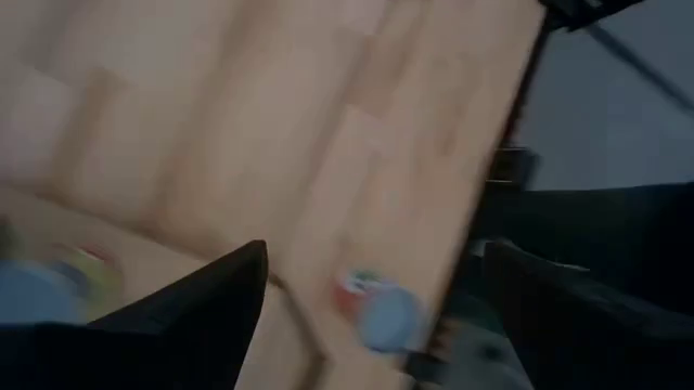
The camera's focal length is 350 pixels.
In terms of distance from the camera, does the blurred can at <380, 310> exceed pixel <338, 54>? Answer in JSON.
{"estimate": false}
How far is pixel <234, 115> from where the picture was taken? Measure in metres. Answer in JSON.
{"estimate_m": 0.354}
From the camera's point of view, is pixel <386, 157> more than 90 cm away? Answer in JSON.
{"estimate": false}
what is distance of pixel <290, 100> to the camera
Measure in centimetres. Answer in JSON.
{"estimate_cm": 37.0}
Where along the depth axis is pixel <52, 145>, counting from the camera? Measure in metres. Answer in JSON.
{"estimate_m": 0.307}
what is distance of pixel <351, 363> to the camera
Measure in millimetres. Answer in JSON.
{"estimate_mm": 402}
